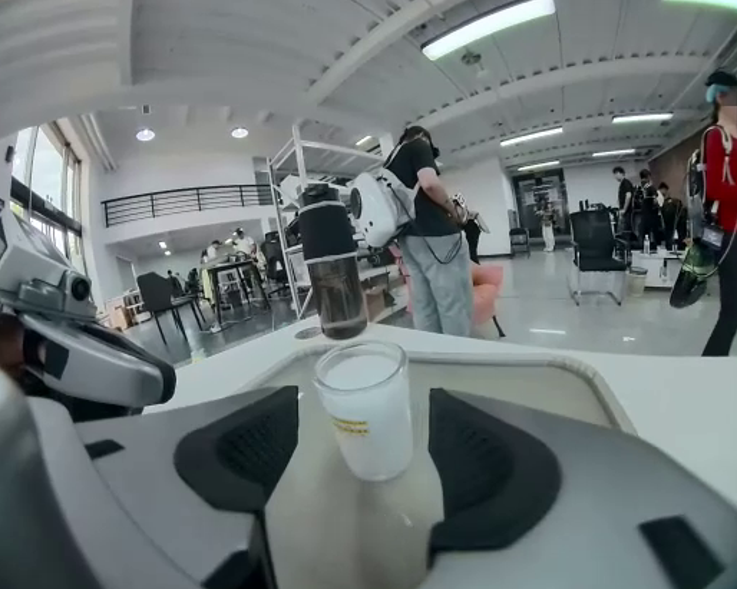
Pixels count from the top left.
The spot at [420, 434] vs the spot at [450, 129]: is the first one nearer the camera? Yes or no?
yes
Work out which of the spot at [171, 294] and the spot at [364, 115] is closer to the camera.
the spot at [171, 294]
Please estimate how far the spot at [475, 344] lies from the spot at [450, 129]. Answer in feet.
15.6 ft
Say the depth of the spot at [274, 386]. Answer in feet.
0.8 ft
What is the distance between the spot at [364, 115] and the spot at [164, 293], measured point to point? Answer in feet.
11.4 ft
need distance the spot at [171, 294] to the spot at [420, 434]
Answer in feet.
8.7 ft
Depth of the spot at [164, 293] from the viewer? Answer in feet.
5.7 ft
